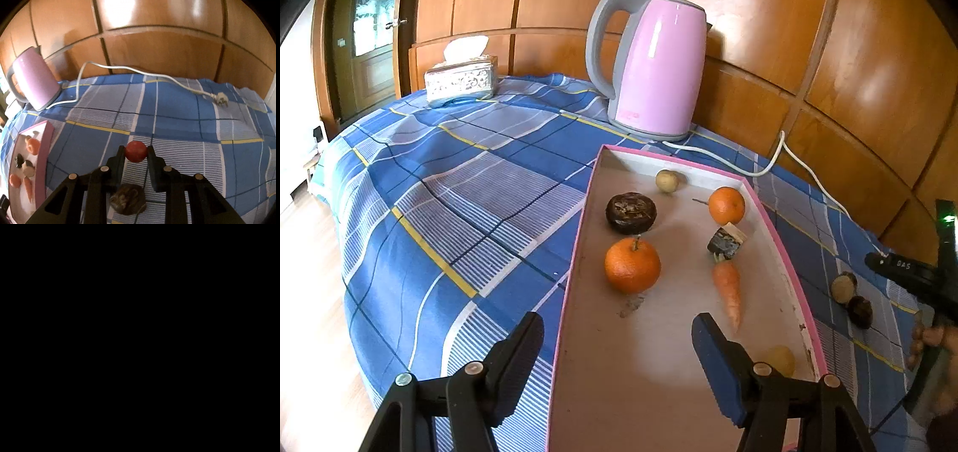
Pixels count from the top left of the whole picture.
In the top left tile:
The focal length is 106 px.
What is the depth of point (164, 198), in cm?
11.6
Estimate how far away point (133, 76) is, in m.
0.303
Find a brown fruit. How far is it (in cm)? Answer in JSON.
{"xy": [128, 201], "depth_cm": 10.0}
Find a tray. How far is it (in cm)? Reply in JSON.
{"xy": [45, 146], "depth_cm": 16.7}
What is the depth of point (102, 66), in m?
0.280
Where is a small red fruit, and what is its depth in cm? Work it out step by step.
Pixel: (135, 151)
Opposite edges: (135, 140), (135, 163)
Size in the image = 163 - 140 = 23 px
Real size ≈ 2.4 cm
Distance from the camera = focal length × real size / size in the image = 106 × 2.4 / 23 = 11.1 cm
